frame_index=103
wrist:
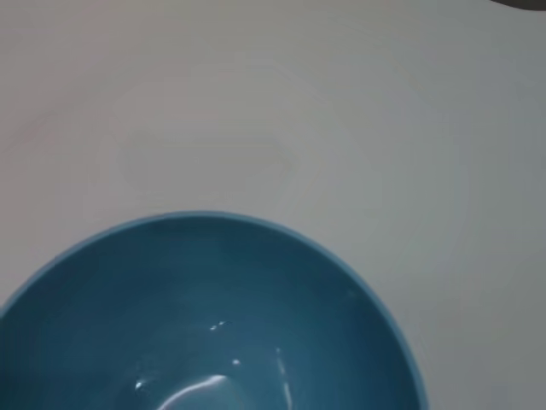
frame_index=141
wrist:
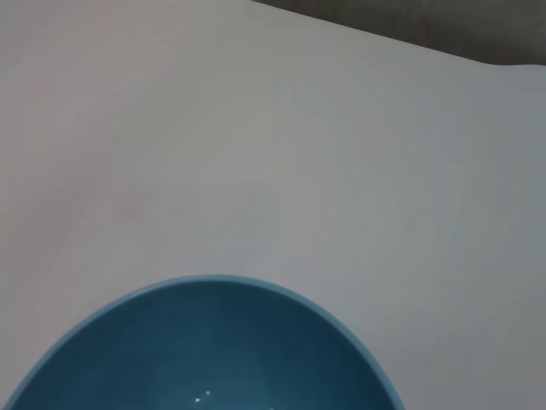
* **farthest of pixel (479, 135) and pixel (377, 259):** pixel (479, 135)
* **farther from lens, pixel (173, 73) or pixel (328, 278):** pixel (173, 73)
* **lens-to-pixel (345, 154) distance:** 39 cm
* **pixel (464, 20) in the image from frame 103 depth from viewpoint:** 44 cm
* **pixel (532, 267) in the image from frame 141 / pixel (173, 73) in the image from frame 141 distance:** 32 cm
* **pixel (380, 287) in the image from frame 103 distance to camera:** 27 cm
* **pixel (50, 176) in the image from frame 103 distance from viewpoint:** 31 cm
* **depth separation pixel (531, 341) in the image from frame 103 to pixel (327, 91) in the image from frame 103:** 11 cm
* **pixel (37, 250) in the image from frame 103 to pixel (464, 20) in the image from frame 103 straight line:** 37 cm
